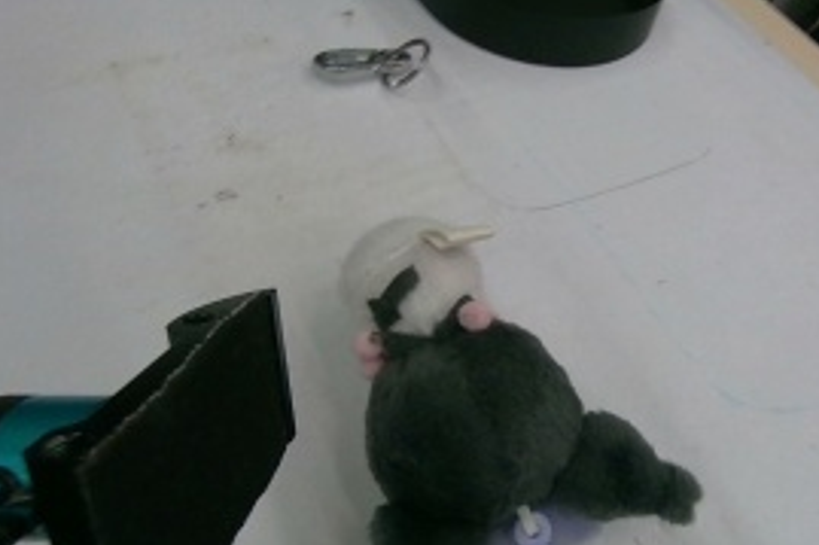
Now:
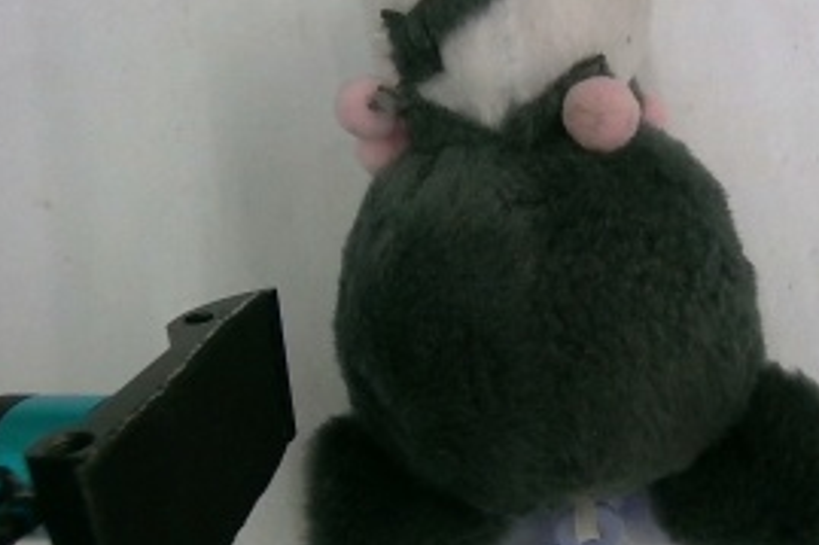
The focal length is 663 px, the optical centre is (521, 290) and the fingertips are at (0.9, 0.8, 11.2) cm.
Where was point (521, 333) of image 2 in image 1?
[469, 407]
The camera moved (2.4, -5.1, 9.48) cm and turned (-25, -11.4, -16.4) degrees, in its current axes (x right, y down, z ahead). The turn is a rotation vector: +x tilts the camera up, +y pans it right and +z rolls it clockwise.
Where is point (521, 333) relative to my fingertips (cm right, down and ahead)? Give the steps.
Same point in image 1: (469, 407)
Lens distortion: small
Corrected for the turn = (469, 407) rotated by (25, 11.4, 16.4) degrees = (613, 115)
Parallax in y = 115 - 333 = -218 px
Pixels from centre = 115 - 290 = -175 px
Depth = (focal length * move down - pixels from centre * move ahead) / parallax = (663 * (-5.1) - (-175) * 9.48) / (-218) = (-3381.3 - (-1659)) / (-218) = -1722.3 / (-218) = 7.9 cm
Right of the camera = (x - centre x) * depth / focal length = (521 - 521) * 7.9 / 663 = 0.0 cm
Down from the camera = (y - centre y) * depth / focal length = (333 - 290) * 7.9 / 663 = 0.5 cm
From the fingertips = (right, down, depth) - fingertips = (0.0, 0.5, 7.9) - (0.9, 0.8, 11.2) = (-0.9, -0.3, -3.3) cm
Would the fingertips close on that exact spot? maybe
